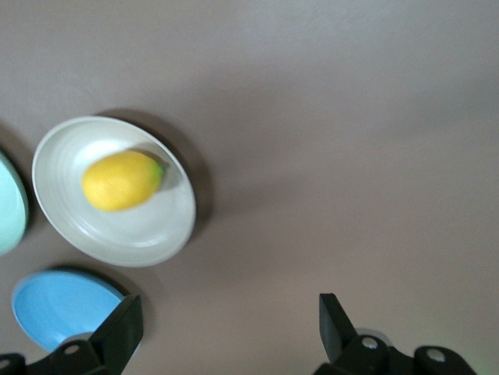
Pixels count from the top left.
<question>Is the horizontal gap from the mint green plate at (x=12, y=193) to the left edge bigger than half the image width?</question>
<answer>no</answer>
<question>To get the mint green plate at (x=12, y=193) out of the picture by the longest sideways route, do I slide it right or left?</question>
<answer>right</answer>
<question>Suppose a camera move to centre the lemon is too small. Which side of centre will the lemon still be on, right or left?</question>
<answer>left</answer>
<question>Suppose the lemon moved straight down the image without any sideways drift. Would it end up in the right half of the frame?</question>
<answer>no</answer>
